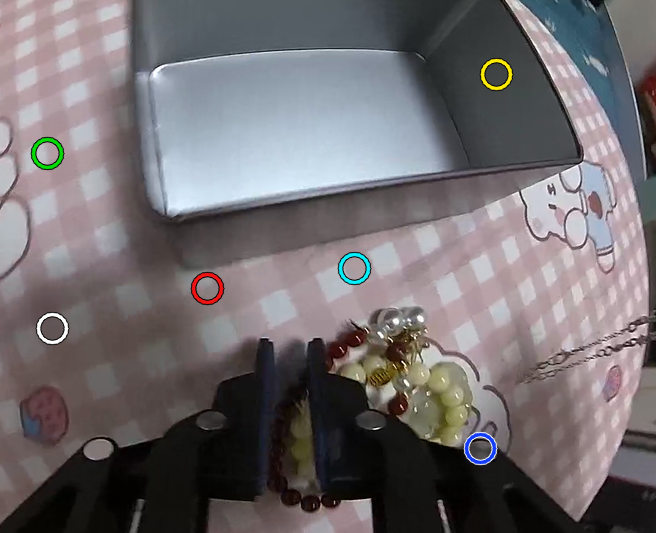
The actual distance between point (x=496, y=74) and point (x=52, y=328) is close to 21 centimetres.
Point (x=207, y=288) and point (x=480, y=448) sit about 10 centimetres from each other.
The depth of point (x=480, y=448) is 7 centimetres.
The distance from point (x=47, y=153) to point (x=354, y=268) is 14 centimetres.
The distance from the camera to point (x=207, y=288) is 13 centimetres.
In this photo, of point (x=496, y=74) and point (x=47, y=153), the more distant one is point (x=496, y=74).
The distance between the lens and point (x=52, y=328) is 10 centimetres.
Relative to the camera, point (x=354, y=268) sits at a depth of 14 centimetres.
